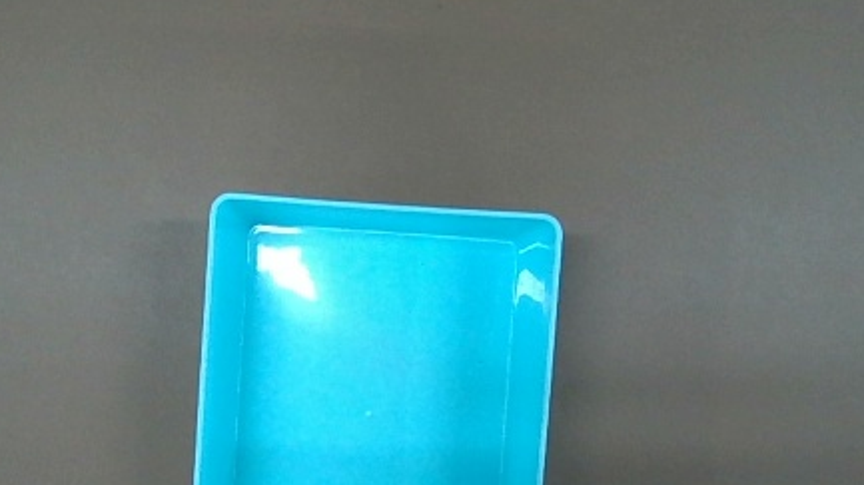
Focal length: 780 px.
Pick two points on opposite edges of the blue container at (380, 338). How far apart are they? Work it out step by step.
Actual span ≈ 25.0 cm
Opposite edges: (197, 421), (546, 444)
Apparent span = sqrt((546 - 197)^2 + (444 - 421)^2) = 350 px
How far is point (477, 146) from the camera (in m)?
0.631
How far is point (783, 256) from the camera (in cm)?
64.0
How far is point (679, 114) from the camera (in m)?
0.634
